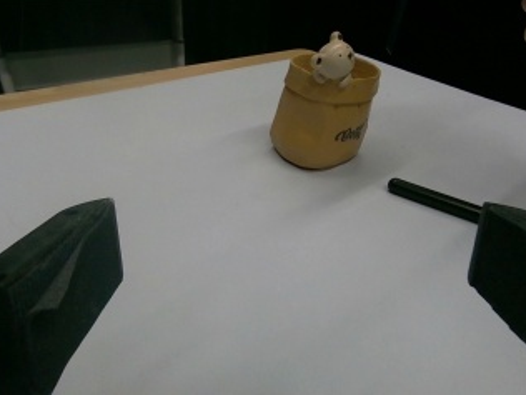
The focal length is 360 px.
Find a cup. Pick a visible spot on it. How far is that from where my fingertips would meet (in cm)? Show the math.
Where the fingertips would meet: at (289, 219), depth ~ 11.4 cm
Cup: at (325, 120), depth ~ 27.8 cm
Forward = object depth - fingertip depth = 27.8 - 11.4 = 16.4 cm
Right of the fingertips ~ 4.2 cm
Down from the fingertips ~ -6.5 cm
Total distance = sqrt(forward**2 + right**2 + down**2) = sqrt(16.4**2 + 4.2**2 + (-6.5)**2) = 18.1 cm
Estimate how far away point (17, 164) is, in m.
0.28
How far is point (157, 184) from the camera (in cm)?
27.1
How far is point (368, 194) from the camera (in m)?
0.29
